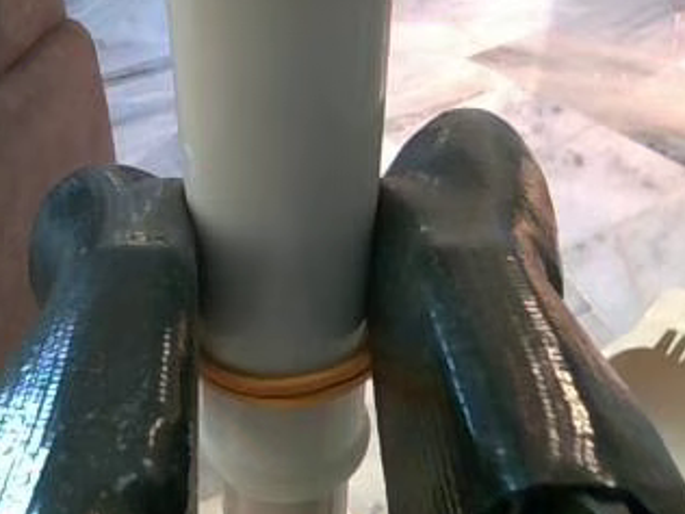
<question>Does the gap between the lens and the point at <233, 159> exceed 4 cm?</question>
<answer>Yes</answer>
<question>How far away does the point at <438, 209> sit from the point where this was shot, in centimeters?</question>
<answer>8.9</answer>
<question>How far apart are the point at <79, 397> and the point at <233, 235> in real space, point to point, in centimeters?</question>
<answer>3.0</answer>
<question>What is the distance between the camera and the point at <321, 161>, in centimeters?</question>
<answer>8.3</answer>
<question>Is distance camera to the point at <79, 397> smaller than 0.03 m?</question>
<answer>No</answer>
